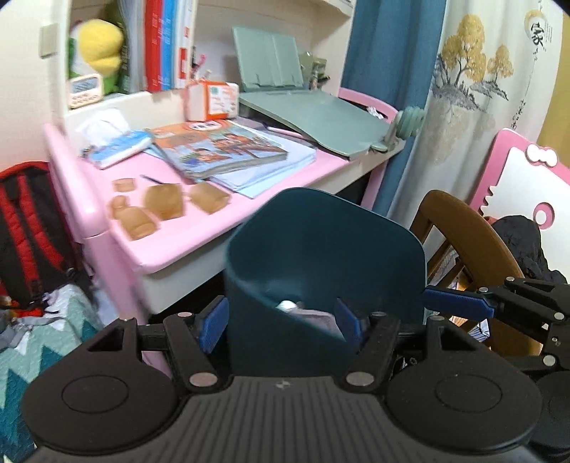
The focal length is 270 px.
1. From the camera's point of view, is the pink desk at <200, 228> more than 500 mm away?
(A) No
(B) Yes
(A) No
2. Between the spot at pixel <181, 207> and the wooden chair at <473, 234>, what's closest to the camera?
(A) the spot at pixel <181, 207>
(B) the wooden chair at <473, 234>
(A) the spot at pixel <181, 207>
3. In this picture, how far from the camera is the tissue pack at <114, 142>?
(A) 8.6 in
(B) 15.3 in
(B) 15.3 in
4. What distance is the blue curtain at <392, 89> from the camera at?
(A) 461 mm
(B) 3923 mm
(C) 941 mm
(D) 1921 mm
(C) 941 mm
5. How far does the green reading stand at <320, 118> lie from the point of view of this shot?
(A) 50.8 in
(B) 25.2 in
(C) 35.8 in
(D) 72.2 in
(B) 25.2 in
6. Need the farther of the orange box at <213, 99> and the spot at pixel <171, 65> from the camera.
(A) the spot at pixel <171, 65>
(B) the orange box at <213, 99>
(B) the orange box at <213, 99>
